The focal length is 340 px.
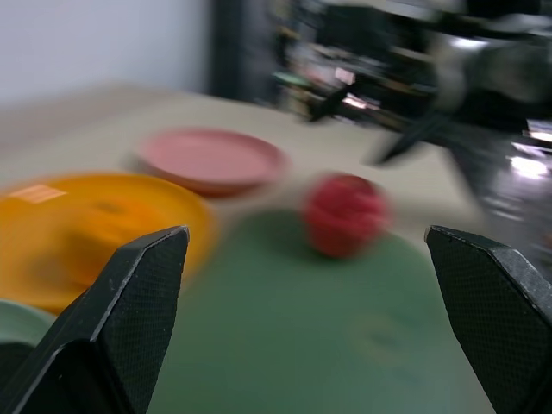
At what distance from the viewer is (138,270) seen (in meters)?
0.069

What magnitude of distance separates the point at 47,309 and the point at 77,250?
4.0 centimetres

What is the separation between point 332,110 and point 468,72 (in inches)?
4.27

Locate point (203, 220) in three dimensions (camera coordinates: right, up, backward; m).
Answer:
(-0.069, -0.012, -0.326)

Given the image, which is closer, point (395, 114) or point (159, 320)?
point (159, 320)

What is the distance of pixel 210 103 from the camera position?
0.806 metres

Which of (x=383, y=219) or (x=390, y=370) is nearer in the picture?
(x=390, y=370)

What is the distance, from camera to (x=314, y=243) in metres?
0.312

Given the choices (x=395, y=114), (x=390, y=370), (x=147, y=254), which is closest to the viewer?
(x=147, y=254)

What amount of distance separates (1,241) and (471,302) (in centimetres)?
33.2

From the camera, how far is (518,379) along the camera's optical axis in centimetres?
6.4

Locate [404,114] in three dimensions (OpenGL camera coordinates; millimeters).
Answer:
(103, 75, -270)

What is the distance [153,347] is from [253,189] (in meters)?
0.350

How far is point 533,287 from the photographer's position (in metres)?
0.064

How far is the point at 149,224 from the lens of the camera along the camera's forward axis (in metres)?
0.253

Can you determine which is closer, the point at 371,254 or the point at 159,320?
the point at 159,320

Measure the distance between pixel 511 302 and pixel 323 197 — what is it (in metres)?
0.231

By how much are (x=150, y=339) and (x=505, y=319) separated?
73 millimetres

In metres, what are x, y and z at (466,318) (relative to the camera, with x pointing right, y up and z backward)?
(0.046, -0.027, -0.081)

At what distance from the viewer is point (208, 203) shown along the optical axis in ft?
1.264

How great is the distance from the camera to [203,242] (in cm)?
30.1

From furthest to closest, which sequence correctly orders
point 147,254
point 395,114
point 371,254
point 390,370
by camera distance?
point 371,254 → point 395,114 → point 390,370 → point 147,254

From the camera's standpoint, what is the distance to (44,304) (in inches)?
8.46
